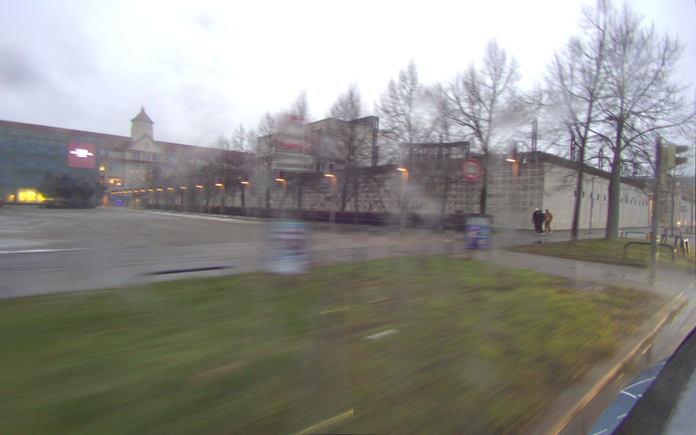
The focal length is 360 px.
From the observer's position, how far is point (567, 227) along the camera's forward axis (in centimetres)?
3215

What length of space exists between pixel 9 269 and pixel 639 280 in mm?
13125

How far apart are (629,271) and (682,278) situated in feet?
3.37

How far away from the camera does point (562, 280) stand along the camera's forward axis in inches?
301

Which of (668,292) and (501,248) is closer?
(668,292)

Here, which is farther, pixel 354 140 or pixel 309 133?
pixel 354 140

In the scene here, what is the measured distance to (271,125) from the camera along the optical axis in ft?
19.2

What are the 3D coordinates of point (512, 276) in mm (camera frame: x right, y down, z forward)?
(3607, 1302, 7669)

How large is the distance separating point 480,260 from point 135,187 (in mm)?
72456

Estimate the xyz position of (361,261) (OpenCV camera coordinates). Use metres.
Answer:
(0.45, 1.13, 8.86)

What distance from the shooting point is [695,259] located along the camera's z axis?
1117 centimetres

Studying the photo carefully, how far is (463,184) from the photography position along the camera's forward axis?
114 ft

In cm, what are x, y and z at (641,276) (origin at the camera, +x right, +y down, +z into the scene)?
(707, 143, 853)

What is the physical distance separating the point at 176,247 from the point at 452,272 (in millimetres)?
7681

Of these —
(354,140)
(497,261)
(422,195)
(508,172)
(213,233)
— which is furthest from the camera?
(422,195)

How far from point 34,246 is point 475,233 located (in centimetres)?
1223

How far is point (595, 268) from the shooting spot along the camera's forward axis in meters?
9.59

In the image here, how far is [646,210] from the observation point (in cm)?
5176

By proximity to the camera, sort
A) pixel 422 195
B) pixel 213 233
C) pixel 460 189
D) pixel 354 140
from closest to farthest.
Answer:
pixel 213 233
pixel 354 140
pixel 460 189
pixel 422 195

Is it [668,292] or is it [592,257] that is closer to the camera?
[668,292]

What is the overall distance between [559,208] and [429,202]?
11.7 metres

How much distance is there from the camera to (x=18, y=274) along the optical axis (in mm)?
6682

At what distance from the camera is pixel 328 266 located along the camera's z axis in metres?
8.02
